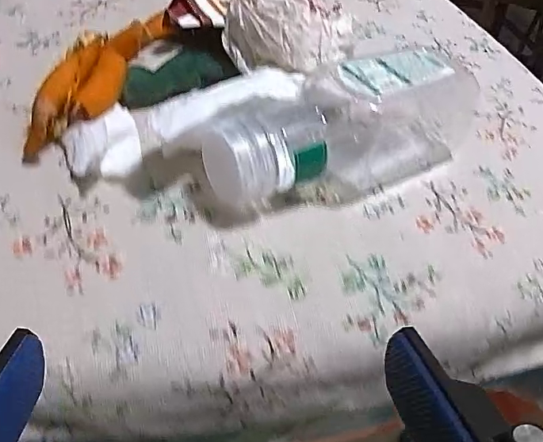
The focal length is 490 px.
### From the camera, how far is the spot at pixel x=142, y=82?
27.7 centimetres

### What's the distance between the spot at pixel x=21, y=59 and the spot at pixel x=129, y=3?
12.4 centimetres

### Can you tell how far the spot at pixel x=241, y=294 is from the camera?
20.3 centimetres

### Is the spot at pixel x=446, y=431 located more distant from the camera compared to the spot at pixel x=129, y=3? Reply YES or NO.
NO

